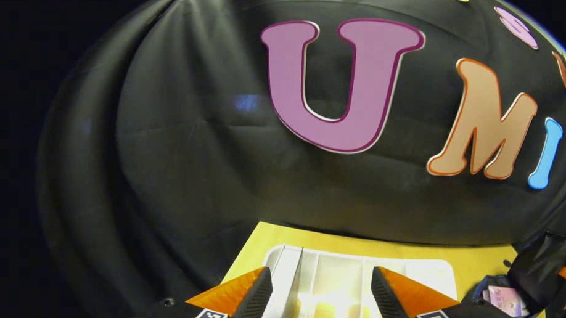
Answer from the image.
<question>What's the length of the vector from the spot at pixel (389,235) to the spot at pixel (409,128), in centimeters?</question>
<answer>Approximately 34.2cm.</answer>
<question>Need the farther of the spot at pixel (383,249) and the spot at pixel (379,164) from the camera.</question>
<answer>The spot at pixel (383,249) is the more distant one.</answer>
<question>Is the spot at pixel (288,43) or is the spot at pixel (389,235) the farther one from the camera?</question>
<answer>The farther one is the spot at pixel (389,235).</answer>
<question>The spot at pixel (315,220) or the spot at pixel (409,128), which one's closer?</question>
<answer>the spot at pixel (409,128)</answer>
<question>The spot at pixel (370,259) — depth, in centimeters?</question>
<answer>Looks like 25.6cm.</answer>
